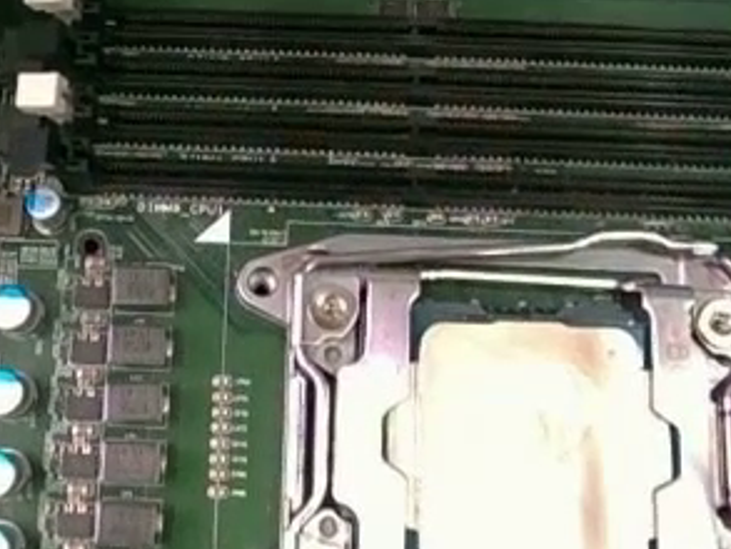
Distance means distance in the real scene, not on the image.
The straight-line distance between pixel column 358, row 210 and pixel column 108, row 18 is 0.06 m.
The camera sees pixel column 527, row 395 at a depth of 0.18 m.
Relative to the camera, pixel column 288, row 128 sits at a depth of 0.19 m.
